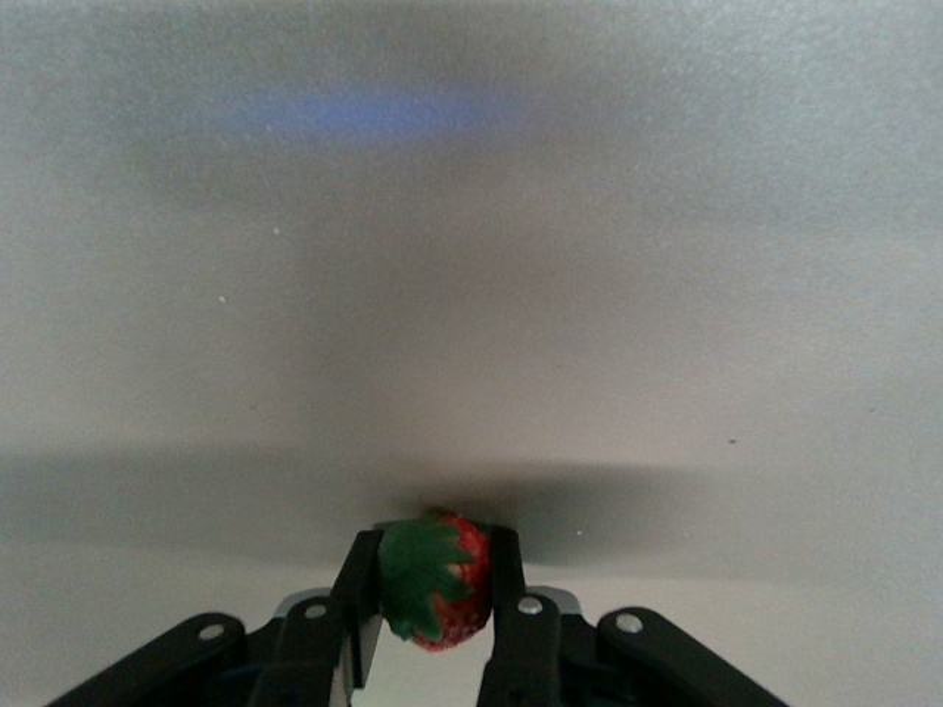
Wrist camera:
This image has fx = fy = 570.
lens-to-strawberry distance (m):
0.135
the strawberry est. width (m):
0.026
